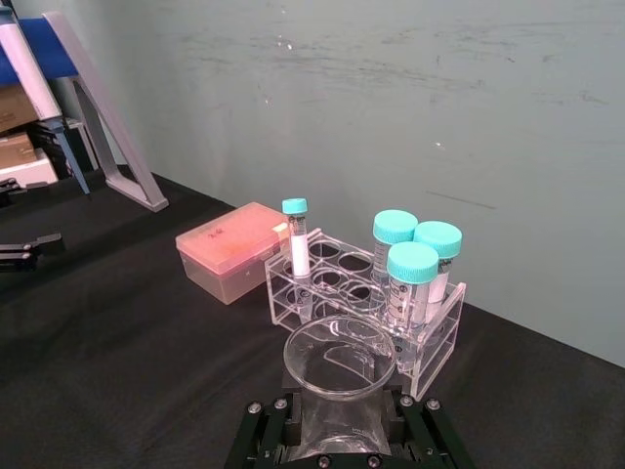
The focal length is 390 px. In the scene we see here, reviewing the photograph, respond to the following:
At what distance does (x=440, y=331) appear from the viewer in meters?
0.314

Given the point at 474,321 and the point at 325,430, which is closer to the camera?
the point at 325,430

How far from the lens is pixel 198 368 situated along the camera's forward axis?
1.122 feet

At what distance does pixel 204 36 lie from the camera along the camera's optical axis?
2.942 feet

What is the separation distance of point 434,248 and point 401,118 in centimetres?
44.3

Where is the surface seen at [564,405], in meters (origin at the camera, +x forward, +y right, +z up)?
(0.293, 0.195, -0.132)

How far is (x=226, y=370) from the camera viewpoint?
338 millimetres

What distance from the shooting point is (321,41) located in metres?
0.692

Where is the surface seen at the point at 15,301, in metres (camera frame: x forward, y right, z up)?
(0.434, -0.338, -0.075)

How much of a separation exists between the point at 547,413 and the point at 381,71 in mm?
544

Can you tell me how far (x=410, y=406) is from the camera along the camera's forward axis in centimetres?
13.3

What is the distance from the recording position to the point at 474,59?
0.542 meters

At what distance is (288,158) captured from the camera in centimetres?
88.7

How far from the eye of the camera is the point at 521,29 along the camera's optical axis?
491mm

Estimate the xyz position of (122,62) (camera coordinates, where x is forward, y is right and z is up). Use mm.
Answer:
(1204, -598, 548)

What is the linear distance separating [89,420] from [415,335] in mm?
266

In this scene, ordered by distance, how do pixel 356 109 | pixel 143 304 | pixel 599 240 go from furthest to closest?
pixel 356 109 → pixel 599 240 → pixel 143 304

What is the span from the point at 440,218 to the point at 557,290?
0.215 meters

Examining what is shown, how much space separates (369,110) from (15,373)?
61.6 cm

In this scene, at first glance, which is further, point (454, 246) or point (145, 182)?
point (145, 182)

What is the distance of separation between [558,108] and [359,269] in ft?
1.128

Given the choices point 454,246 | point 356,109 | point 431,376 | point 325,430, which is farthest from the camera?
point 356,109
